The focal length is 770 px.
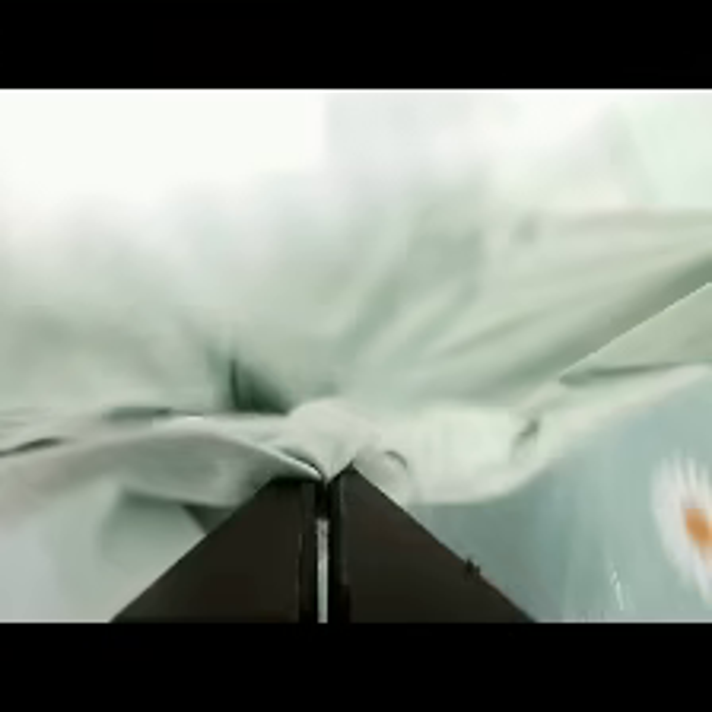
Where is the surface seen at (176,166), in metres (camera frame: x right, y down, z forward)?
(-0.113, -0.147, 0.556)

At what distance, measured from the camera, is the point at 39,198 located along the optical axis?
1.626ft

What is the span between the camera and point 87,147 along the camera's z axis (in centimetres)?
51.9

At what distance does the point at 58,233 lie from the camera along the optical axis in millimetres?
499

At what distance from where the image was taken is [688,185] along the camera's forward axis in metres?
0.93

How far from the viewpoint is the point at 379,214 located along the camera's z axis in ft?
2.12

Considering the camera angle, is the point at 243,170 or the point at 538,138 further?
the point at 538,138

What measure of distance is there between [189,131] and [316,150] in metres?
0.11

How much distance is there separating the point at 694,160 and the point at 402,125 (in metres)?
0.47

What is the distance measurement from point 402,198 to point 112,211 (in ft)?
0.85

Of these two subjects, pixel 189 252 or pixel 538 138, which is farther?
pixel 538 138

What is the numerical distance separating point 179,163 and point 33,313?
162 mm

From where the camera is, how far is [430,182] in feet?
2.27

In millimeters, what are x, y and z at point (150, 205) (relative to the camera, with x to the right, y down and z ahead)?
(-127, -115, 539)

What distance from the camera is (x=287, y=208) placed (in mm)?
604

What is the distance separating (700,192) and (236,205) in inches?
25.02

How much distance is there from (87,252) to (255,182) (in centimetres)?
15.1

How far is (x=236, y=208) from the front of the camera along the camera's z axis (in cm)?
57.8

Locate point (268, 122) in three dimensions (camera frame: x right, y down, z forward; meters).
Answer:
(-0.050, -0.197, 0.610)

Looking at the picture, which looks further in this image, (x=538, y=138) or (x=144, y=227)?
(x=538, y=138)

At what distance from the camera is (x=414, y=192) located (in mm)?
676
